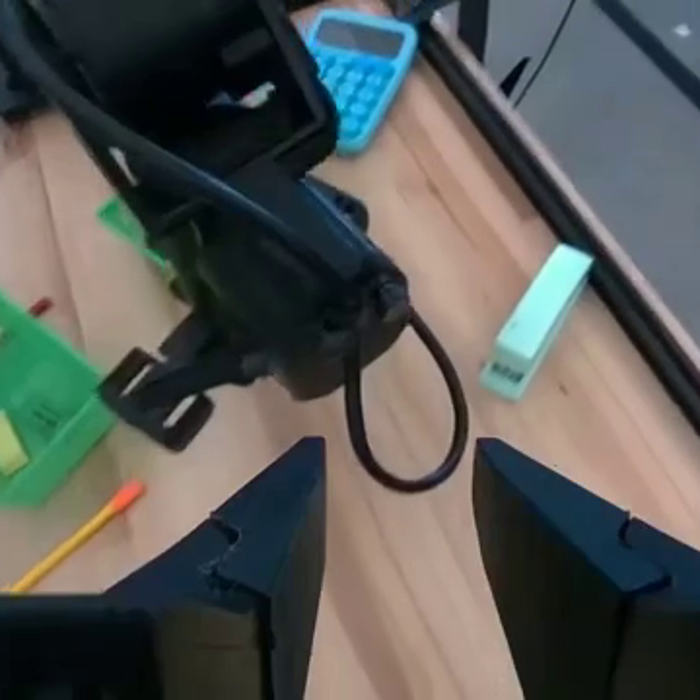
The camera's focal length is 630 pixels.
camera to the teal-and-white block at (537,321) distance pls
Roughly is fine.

Close to 428 millimetres.

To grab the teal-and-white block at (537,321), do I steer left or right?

The teal-and-white block at (537,321)? right.

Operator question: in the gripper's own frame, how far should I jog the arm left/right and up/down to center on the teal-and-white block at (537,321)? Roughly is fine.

Move the gripper 120 millimetres right and 74 millimetres down.

